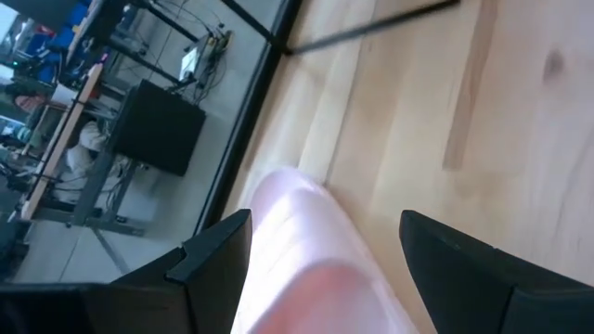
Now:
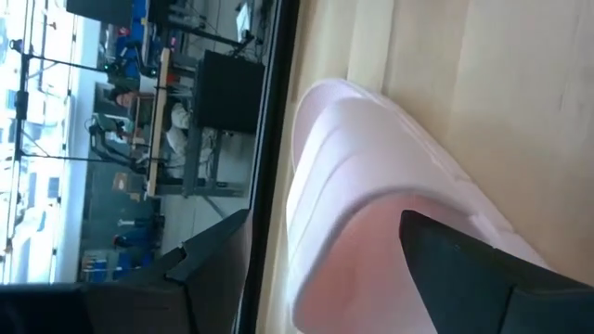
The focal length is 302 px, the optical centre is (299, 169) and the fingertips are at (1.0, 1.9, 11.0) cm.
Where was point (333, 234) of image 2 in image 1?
[288, 287]
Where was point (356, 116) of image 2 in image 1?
[310, 205]
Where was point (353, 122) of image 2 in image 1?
[307, 209]
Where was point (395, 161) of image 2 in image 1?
[334, 241]
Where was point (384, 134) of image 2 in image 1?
[328, 222]
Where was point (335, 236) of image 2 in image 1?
[289, 289]
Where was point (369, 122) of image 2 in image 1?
[319, 211]
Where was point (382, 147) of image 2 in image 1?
[327, 232]
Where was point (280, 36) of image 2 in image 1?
[248, 113]
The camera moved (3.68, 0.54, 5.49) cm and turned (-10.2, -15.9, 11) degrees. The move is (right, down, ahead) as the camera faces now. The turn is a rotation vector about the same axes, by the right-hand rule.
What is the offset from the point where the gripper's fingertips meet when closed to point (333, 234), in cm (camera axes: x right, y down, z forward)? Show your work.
In image 1: (288, 287)
Lens distortion: small
With the camera's turn undone = (288, 287) rotated by (10.2, 15.9, -11) degrees = (389, 224)
Shift in x = 389 - 333 = 56 px
Pixels from centre = 389 - 299 = 90 px
Depth = (focal length * move right - pixels from centre * move ahead) / shift = (302 * 3.68 - 90 * 5.49) / 56 = (1111.36 - 494.1) / 56 = 617.26 / 56 = 11.0 cm
Right of the camera = (x - centre x) * depth / focal length = (333 - 299) * 11.0 / 302 = 1.2 cm
Down from the camera = (y - centre y) * depth / focal length = (234 - 169) * 11.0 / 302 = 2.4 cm
Offset = (right, down, depth) - fingertips = (1.2, 2.4, 11.0) - (1.0, 1.9, 11.0) = (0.2, 0.5, 0.0) cm
Is that point where the fingertips would close? yes
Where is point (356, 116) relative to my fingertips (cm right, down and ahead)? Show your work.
In image 1: (310, 205)
Lens distortion: small
With the camera's turn undone = (310, 205) rotated by (10.2, 15.9, -11) degrees = (398, 140)
Shift in x = 398 - 356 = 42 px
Pixels from centre = 398 - 299 = 99 px
Depth = (focal length * move right - pixels from centre * move ahead) / shift = (302 * 3.68 - 99 * 5.49) / 42 = (1111.36 - 543.51) / 42 = 567.85 / 42 = 13.5 cm
Right of the camera = (x - centre x) * depth / focal length = (356 - 299) * 13.5 / 302 = 2.5 cm
Down from the camera = (y - centre y) * depth / focal length = (116 - 169) * 13.5 / 302 = -2.4 cm
Offset = (right, down, depth) - fingertips = (2.5, -2.4, 13.5) - (1.0, 1.9, 11.0) = (1.5, -4.3, 2.5) cm
Is that point where the fingertips would close? no
